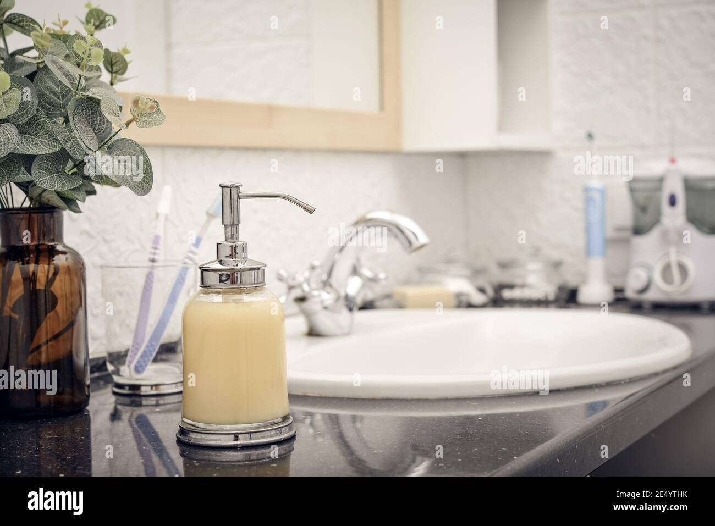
length of the electric toothbrush at (595, 242): 22.1 centimeters
the electric toothbrush at (595, 242) to the white sink basin at (478, 352) straight line: 31.9 centimeters
the dispenser metal base ring at (235, 433) max extent: 8.3 centimeters
the dispenser metal base ring at (235, 433) to the glass tumbler at (145, 324) dist: 21.7 centimeters
camera range to the toothbrush at (174, 295): 112.8 centimeters
the soap dispenser - width: 7.1 centimeters
